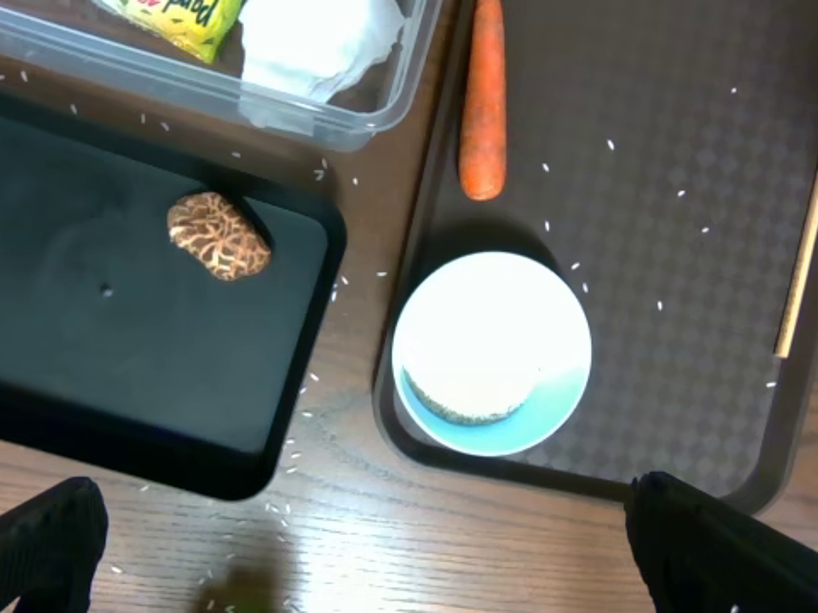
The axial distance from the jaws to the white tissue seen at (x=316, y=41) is 29.5 centimetres.
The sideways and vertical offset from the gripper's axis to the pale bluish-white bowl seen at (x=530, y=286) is 10.0 centimetres right and 6.5 centimetres down.
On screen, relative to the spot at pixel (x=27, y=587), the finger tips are higher.
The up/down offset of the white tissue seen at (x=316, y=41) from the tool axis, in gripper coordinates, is 7.0 centimetres up.
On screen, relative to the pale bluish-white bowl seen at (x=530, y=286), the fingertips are lower.
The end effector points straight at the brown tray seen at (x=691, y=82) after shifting 22.3 centimetres right and 4.5 centimetres up.
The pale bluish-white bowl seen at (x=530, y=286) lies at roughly 33.7 centimetres from the camera.
